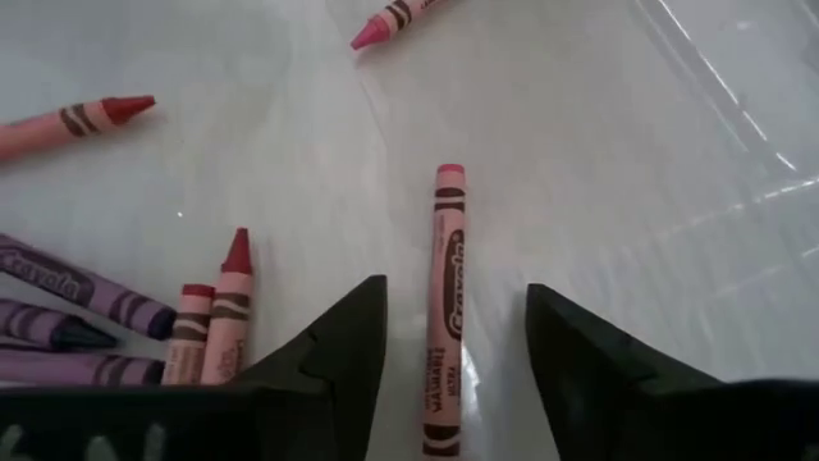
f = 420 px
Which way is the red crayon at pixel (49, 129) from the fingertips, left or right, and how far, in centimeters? left: 11.3 cm
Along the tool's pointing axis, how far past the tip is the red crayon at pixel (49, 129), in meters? 0.023 m
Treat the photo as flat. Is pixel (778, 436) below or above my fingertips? below
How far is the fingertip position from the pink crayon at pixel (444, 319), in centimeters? 0.7 cm
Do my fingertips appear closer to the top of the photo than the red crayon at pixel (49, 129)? no
